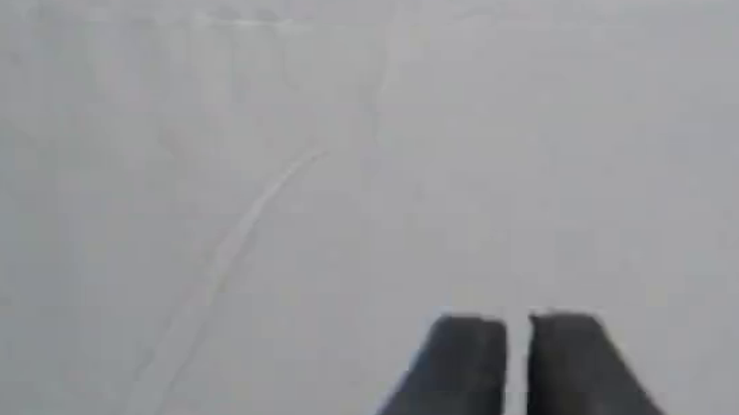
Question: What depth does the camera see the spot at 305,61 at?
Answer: 51.2 centimeters

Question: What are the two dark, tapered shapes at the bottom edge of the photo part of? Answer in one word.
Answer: Gripper

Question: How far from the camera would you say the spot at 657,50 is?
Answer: 48.7 centimeters

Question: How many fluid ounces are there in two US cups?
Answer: There are 16 US fluid ounces in two US cups.

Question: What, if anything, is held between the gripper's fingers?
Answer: Nothing can be seen held between the gripper's fingers.

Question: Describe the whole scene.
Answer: A plain, pale grey-white surface fills nearly all of the view, with a curved crease or ridge running up the left side. Two dark shapes poke in from the bottom edge, right of centre. The picture is blurry and no separate objects stand out.

